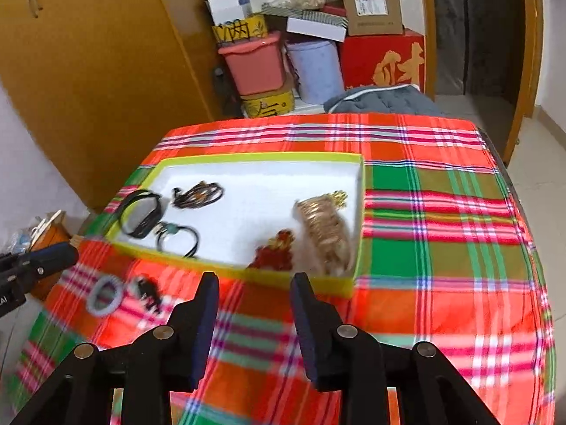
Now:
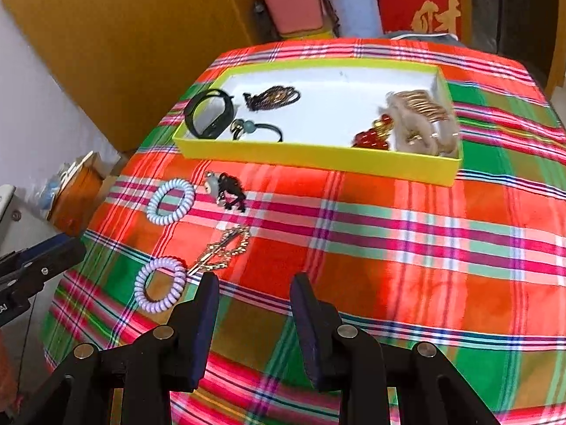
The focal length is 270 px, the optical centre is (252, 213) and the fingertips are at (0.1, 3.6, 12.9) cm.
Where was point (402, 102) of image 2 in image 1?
[303, 216]
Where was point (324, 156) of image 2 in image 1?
[225, 272]
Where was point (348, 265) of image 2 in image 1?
[235, 373]
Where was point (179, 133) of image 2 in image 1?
[113, 232]
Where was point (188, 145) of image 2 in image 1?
[118, 246]
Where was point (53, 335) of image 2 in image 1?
[19, 395]
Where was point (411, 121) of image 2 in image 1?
[306, 240]
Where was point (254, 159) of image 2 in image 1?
[173, 263]
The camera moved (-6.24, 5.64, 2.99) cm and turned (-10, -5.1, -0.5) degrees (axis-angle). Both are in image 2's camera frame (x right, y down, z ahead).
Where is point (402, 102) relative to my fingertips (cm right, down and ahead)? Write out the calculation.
Match in image 1: (303, 216)
Lens distortion: too large to triangulate
Depth by eye ≈ 18.3 cm
Right of the camera ≈ 12.3 cm
Down from the camera ≈ -9.1 cm
Offset = (right, down, depth) − fingertips = (12.3, -9.1, 18.3) − (0.1, 3.6, 12.9) = (12.2, -12.7, 5.4) cm
Between the fingers? no
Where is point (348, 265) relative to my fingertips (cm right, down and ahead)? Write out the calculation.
Match in image 1: (235, 373)
Lens distortion: too large to triangulate
Depth by eye ≈ 17.6 cm
Right of the camera ≈ 6.6 cm
Down from the camera ≈ 3.6 cm
Offset = (right, down, depth) − fingertips = (6.6, 3.6, 17.6) − (0.1, 3.6, 12.9) = (6.5, 0.0, 4.7) cm
Between the fingers? no
